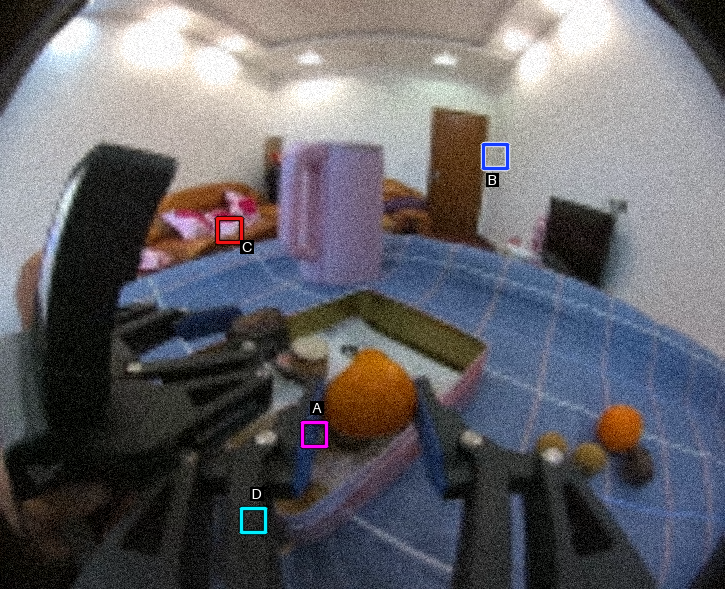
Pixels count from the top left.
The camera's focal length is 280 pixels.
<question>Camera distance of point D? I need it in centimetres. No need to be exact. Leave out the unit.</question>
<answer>4</answer>
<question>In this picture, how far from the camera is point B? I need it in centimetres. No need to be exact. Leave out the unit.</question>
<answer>330</answer>
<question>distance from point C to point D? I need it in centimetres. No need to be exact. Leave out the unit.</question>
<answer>257</answer>
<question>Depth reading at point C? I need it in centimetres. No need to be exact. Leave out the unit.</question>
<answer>219</answer>
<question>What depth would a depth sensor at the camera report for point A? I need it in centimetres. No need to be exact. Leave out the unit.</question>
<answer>9</answer>
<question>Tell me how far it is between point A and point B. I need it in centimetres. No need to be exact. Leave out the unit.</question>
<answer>440</answer>
